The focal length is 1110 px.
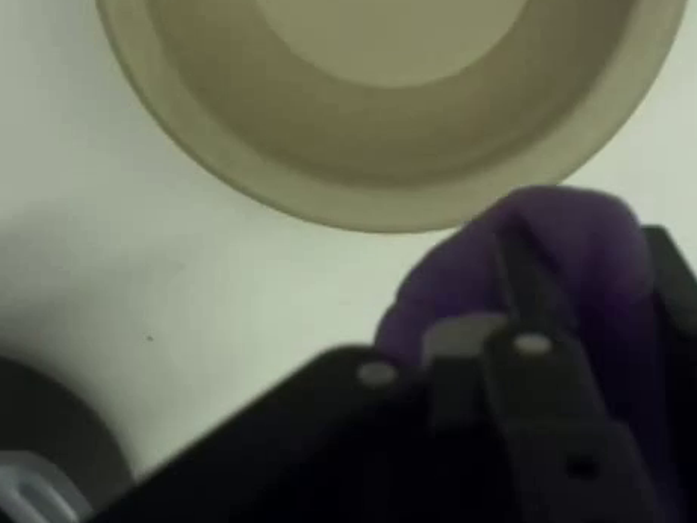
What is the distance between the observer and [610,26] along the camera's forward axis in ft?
0.955

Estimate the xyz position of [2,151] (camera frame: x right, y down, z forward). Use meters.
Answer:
(-0.106, -0.034, 0.341)

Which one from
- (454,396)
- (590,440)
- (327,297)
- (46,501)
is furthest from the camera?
(327,297)

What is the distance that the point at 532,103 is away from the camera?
1.000 ft

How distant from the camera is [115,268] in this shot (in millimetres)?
351

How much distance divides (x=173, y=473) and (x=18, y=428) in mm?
221

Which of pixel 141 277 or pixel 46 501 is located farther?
pixel 141 277

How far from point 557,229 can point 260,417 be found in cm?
6.2

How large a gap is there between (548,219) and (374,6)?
0.175 m

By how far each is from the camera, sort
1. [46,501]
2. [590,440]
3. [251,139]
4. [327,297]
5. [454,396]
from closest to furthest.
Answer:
[590,440] < [454,396] < [46,501] < [251,139] < [327,297]

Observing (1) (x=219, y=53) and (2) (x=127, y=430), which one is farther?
(2) (x=127, y=430)

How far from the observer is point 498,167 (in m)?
0.298

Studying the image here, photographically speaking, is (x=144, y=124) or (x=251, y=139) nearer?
(x=251, y=139)

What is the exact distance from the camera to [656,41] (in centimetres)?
28.4

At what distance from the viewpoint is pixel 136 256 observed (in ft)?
1.146

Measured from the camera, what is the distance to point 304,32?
323 mm

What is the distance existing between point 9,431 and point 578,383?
225mm

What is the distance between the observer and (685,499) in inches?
5.34

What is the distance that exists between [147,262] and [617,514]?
0.885ft

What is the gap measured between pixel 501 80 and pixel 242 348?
0.118 metres

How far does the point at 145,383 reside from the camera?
14.25 inches

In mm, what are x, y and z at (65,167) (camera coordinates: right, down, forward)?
(-87, -29, 342)

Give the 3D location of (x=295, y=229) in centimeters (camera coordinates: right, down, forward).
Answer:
(-1.6, -1.0, 34.4)
